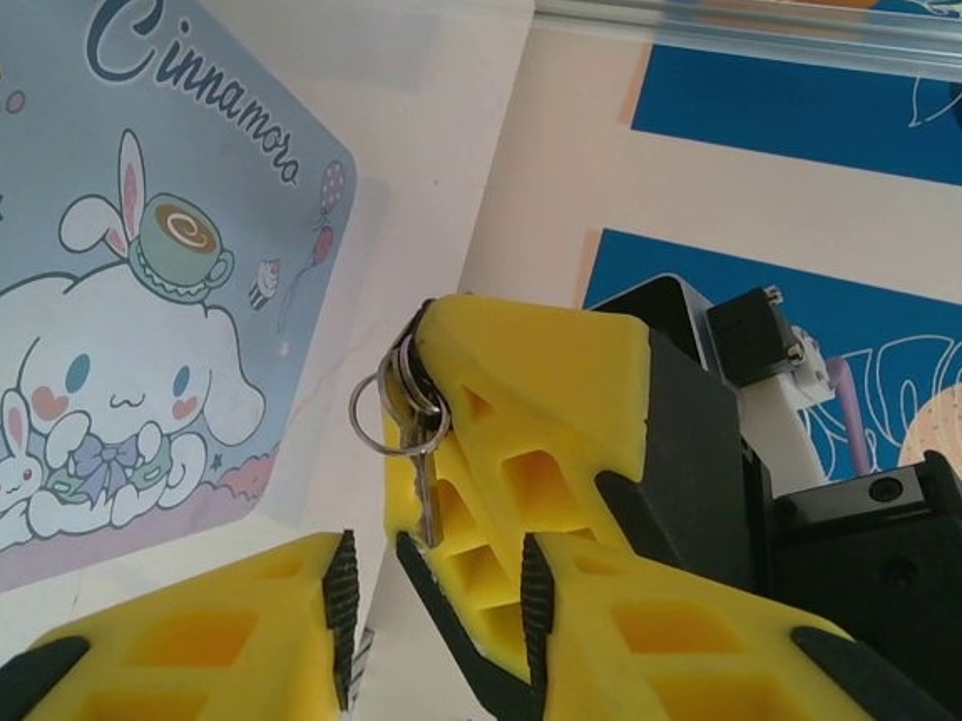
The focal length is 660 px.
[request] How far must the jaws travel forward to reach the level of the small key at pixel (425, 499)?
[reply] 17 mm
